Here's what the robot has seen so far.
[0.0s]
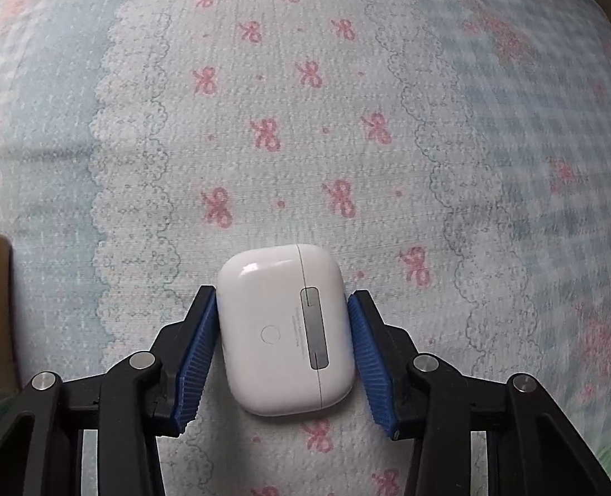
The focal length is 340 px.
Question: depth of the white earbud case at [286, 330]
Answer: 10.4 centimeters

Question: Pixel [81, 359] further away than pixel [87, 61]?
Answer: no

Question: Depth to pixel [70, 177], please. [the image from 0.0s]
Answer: 12.5 centimeters

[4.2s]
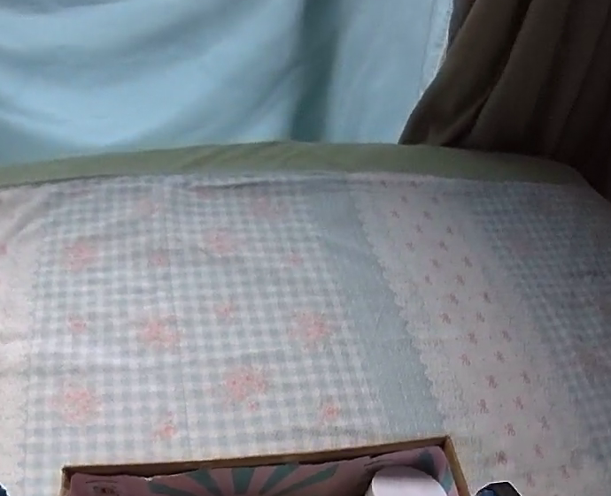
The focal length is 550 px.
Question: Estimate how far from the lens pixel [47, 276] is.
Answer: 60.2 centimeters

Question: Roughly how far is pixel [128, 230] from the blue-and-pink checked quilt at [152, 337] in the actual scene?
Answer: 17.2 centimeters

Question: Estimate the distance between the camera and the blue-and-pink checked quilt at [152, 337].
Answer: 56.3 centimeters

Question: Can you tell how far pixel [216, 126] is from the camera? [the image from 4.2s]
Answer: 104.2 centimeters

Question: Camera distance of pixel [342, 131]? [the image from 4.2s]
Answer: 112.6 centimeters

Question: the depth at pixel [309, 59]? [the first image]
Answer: 14.4 centimeters

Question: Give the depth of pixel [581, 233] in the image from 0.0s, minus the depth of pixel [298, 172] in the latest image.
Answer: -65.6 centimeters

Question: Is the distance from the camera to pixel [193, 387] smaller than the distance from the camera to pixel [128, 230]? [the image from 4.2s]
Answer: yes

